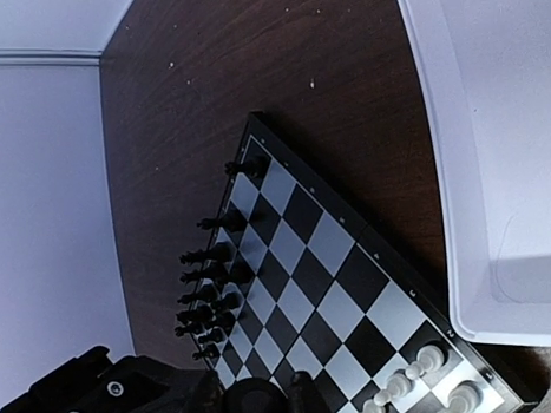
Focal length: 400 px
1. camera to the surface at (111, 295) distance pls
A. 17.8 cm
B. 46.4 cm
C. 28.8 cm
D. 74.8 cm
D
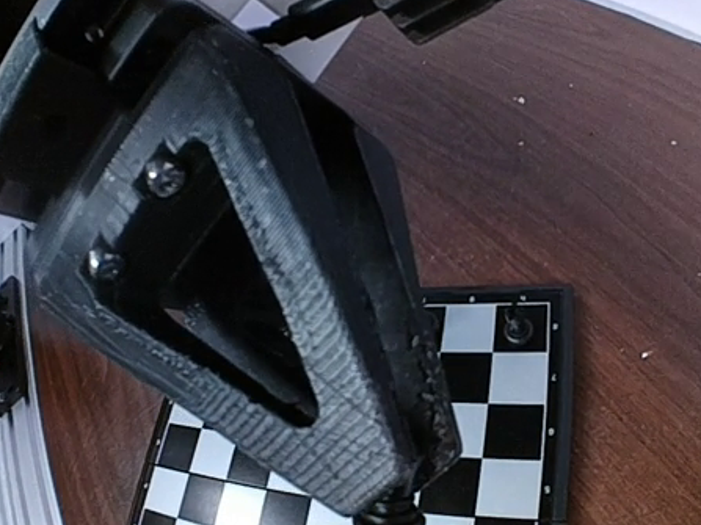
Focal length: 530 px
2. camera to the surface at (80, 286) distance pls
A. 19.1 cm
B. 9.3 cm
B
